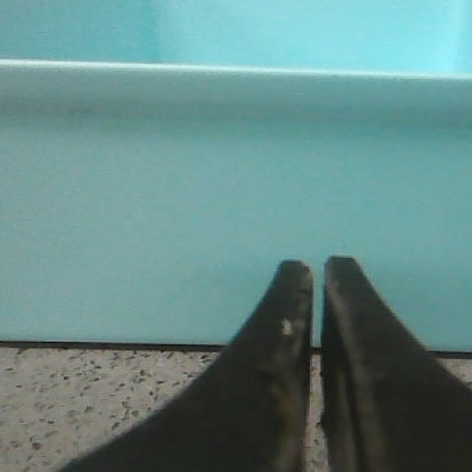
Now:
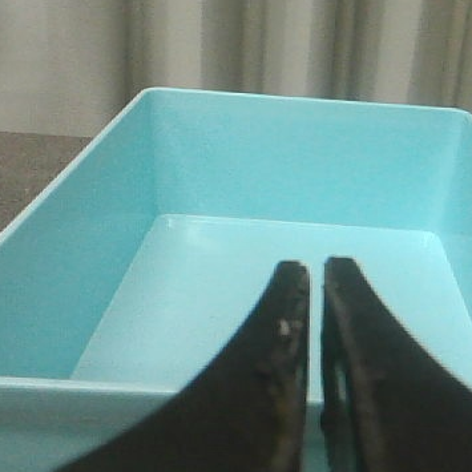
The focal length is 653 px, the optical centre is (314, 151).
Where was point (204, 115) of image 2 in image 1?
out of view
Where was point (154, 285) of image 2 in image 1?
hidden
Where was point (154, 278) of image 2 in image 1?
hidden
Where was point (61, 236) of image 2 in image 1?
[56, 27]
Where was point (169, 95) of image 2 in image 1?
out of view
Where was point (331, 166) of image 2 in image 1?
[337, 8]
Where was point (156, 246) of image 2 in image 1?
hidden
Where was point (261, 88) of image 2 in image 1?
out of view
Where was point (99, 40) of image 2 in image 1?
out of view
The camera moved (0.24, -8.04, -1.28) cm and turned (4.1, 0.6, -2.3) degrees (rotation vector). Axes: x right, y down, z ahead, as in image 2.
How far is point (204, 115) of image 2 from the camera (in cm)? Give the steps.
In image 1: out of view, so can't triangulate
Depth: about 48.1 cm
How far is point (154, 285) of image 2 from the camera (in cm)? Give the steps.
In image 1: hidden, so can't triangulate
Depth: about 41.3 cm
